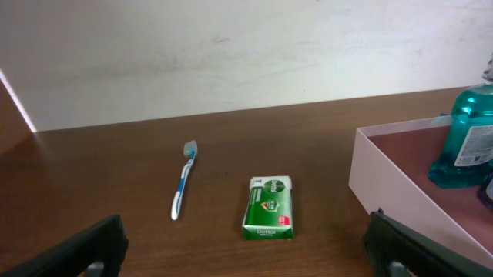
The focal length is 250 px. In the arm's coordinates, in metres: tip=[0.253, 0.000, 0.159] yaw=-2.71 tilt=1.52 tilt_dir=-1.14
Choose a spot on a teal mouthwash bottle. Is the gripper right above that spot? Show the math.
Teal mouthwash bottle: at (463, 166)
Where the gripper would land: below the picture
Gap right in the picture: about 0.252 m
Gap up in the picture: about 0.180 m
Picture right, in the arm's axes = (cos(yaw), sin(yaw)) = (cos(-2.71), sin(-2.71)) = (-0.908, -0.418)
Picture up, in the arm's axes = (-sin(yaw), cos(yaw)) = (0.418, -0.908)
Move = gap right * picture right + gap up * picture up = 0.252 * (-0.908, -0.418) + 0.180 * (0.418, -0.908) = (-0.154, -0.269) m
New position = tip + move = (0.253, 0.000) + (-0.154, -0.269) = (0.099, -0.269) m
Length of the move = sqrt((-0.154)^2 + (-0.269)^2) = 0.310 m
Lined up (within 0.02 m)? 0.310 >= 0.02, so no
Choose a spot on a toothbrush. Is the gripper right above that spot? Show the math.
Toothbrush: at (190, 150)
Where the gripper would land: below the picture
Gap right in the picture: about -0.119 m
Gap up in the picture: about 0.327 m
Picture right, in the arm's axes = (cos(yaw), sin(yaw)) = (cos(-2.71), sin(-2.71)) = (-0.908, -0.418)
Picture up, in the arm's axes = (-sin(yaw), cos(yaw)) = (0.418, -0.908)
Move = gap right * picture right + gap up * picture up = -0.119 * (-0.908, -0.418) + 0.327 * (0.418, -0.908) = (0.245, -0.247) m
New position = tip + move = (0.253, 0.000) + (0.245, -0.247) = (0.498, -0.247) m
Length of the move = sqrt(0.245^2 + (-0.247)^2) = 0.348 m
Lined up (within 0.02 m)? 0.348 >= 0.02, so no
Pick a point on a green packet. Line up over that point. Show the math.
Green packet: at (267, 221)
Where the gripper would land: below the picture
Gap right in the picture: about 0.009 m
Gap up in the picture: about 0.132 m
Picture right, in the arm's axes = (cos(yaw), sin(yaw)) = (cos(-2.71), sin(-2.71)) = (-0.908, -0.418)
Picture up, in the arm's axes = (-sin(yaw), cos(yaw)) = (0.418, -0.908)
Move = gap right * picture right + gap up * picture up = 0.009 * (-0.908, -0.418) + 0.132 * (0.418, -0.908) = (0.047, -0.124) m
New position = tip + move = (0.253, 0.000) + (0.047, -0.124) = (0.300, -0.124) m
Length of the move = sqrt(0.047^2 + (-0.124)^2) = 0.133 m
Lined up to begin with (within 0.02 m)? 0.133 >= 0.02, so no
